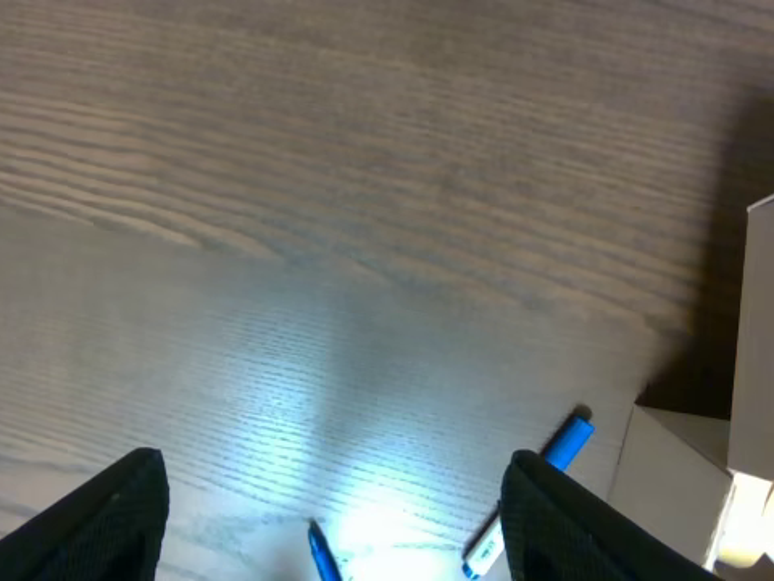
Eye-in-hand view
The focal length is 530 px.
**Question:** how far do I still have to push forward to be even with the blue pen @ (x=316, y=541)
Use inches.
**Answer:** 7.6 inches

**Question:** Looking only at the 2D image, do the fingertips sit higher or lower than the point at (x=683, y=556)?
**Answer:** higher

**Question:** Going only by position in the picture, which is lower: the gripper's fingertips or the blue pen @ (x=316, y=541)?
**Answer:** the blue pen @ (x=316, y=541)

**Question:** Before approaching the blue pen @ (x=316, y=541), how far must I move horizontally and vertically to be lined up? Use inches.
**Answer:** 0.4 inches left, 10.3 inches down

